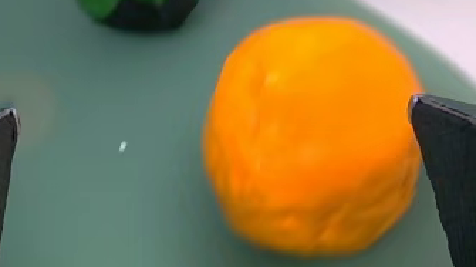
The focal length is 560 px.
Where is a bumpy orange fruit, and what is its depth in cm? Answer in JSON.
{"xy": [313, 159], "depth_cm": 14.1}
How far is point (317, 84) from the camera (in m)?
0.150
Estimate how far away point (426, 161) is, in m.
0.096
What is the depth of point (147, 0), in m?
0.220
